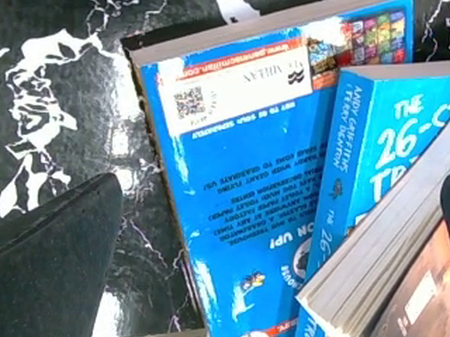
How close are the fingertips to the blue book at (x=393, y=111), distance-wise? About 10.5 centimetres.
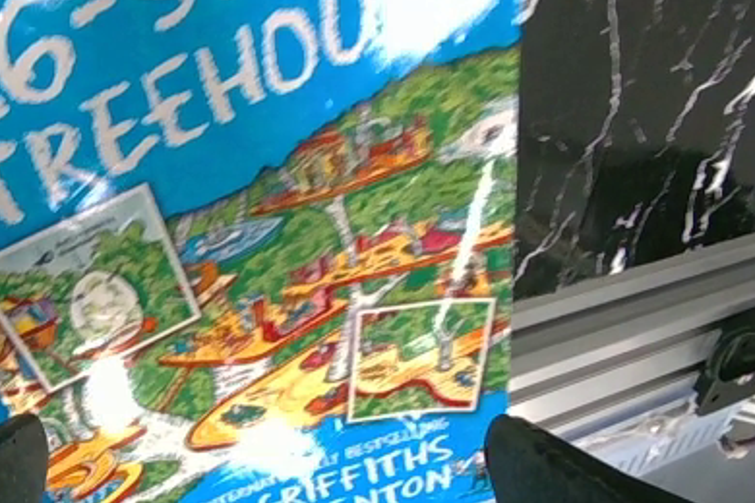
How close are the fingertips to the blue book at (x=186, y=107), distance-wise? About 6.3 centimetres.
